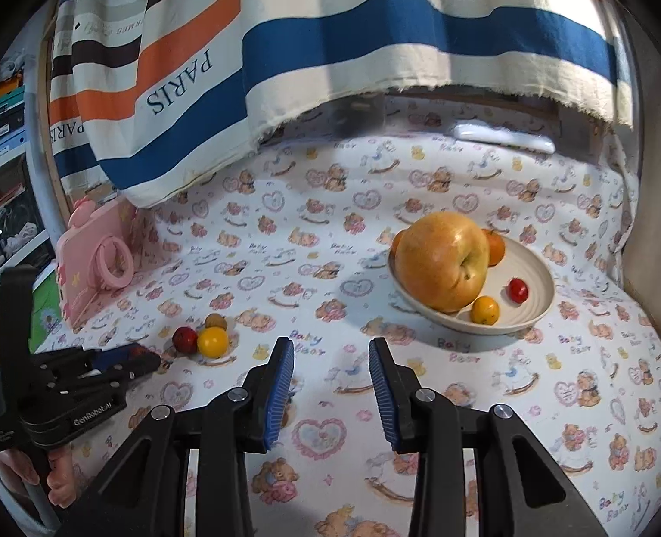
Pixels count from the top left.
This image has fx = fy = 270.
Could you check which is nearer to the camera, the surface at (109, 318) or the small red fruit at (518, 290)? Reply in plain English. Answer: Going with the small red fruit at (518, 290).
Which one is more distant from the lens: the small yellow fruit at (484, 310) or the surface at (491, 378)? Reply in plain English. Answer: The small yellow fruit at (484, 310) is the farther one.
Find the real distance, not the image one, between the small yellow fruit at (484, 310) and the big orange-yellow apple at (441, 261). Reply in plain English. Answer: It's about 6.4 centimeters.
